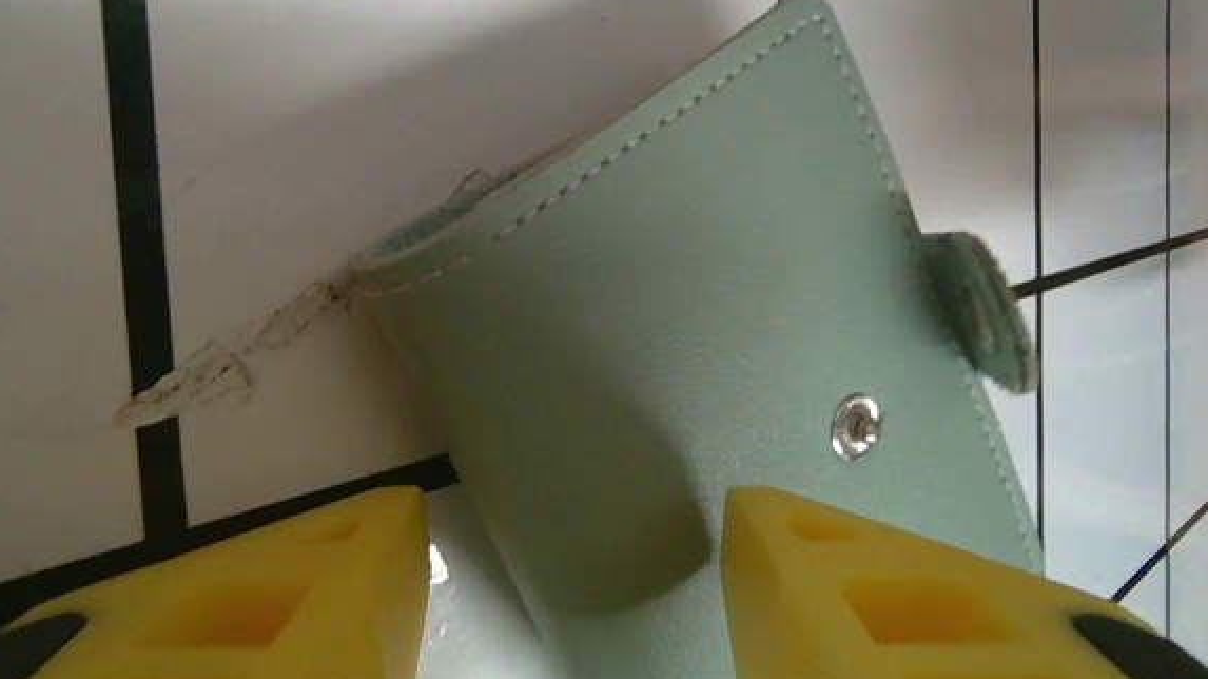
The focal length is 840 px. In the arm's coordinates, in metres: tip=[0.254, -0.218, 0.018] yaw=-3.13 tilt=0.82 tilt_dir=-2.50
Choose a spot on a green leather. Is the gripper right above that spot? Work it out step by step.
Green leather: at (639, 319)
Spot straight below the gripper: (575, 523)
Error right in the image ≈ 0.003 m
Error up in the image ≈ 0.023 m
Image right, in the arm's axes = (cos(yaw), sin(yaw)) = (cos(-3.13), sin(-3.13)) = (-1.000, -0.012)
Image up, in the arm's axes = (-sin(yaw), cos(yaw)) = (0.012, -1.000)
Move = error right × image right + error up × image up = 0.003 × (-1.000, -0.012) + 0.023 × (0.012, -1.000) = (-0.003, -0.023) m
New position = tip + move = (0.254, -0.218) + (-0.003, -0.023) = (0.251, -0.241) m
Length of the move = √((-0.003)² + (-0.023)²) = 0.023 m
Lined up (within 0.02 m)? 0.023 ≥ 0.02, so no
